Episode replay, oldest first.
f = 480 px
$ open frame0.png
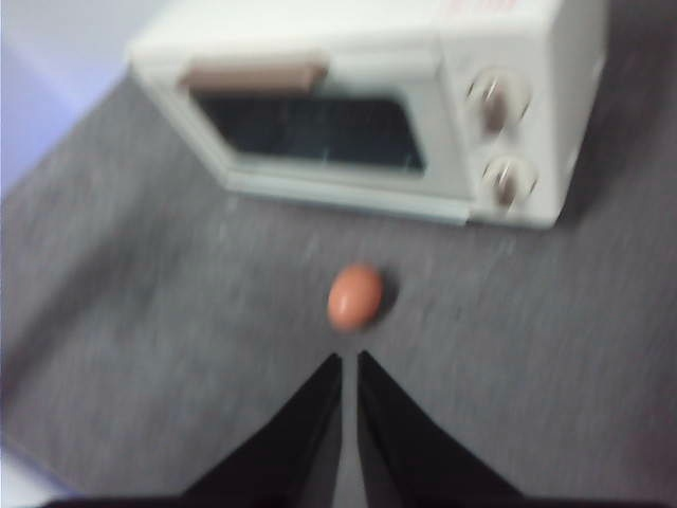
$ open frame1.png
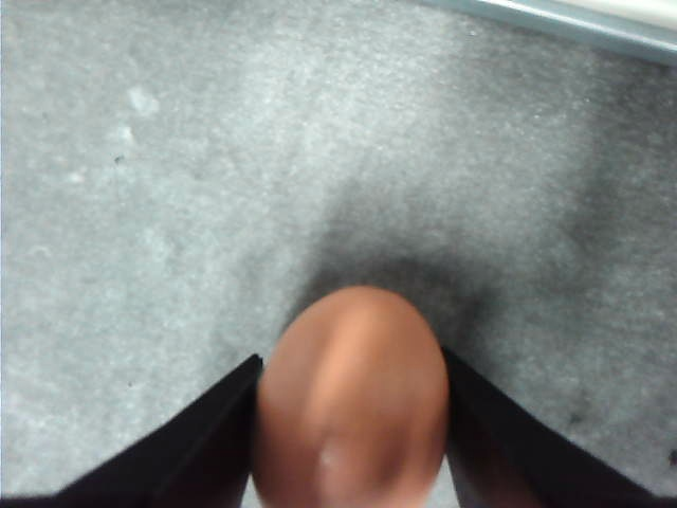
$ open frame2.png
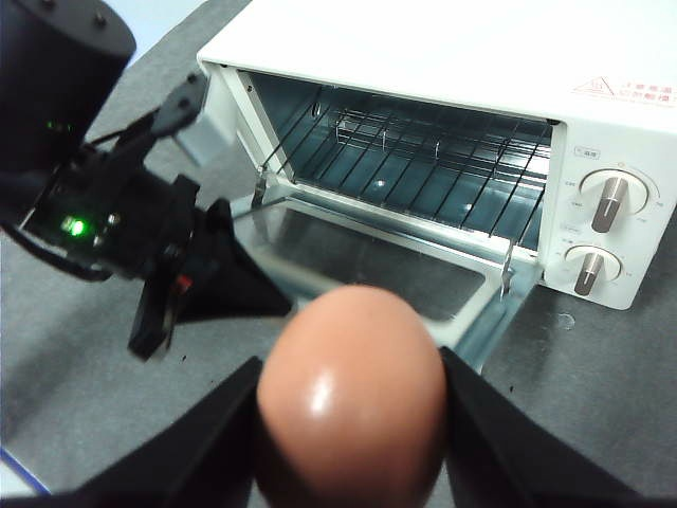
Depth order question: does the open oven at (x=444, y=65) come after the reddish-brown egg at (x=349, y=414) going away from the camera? yes
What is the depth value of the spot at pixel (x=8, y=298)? approximately 57.0 centimeters
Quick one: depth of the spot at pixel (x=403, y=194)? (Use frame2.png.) approximately 49.3 centimeters
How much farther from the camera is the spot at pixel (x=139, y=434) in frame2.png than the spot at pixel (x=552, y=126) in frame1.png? 30.8 centimeters
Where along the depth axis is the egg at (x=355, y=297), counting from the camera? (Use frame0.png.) approximately 38.8 centimeters
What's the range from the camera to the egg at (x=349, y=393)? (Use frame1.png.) approximately 8.6 centimeters
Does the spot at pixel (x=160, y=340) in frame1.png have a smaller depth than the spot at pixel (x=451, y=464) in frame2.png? no
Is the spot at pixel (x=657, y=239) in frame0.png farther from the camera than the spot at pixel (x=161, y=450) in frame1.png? yes
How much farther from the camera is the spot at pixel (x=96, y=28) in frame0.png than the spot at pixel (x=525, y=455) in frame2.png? 103.1 centimeters
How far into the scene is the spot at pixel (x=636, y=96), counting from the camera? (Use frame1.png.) approximately 12.0 centimeters
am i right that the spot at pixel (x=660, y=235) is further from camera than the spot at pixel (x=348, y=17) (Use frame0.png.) yes
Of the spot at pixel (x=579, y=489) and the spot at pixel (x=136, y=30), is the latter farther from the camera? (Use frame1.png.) yes
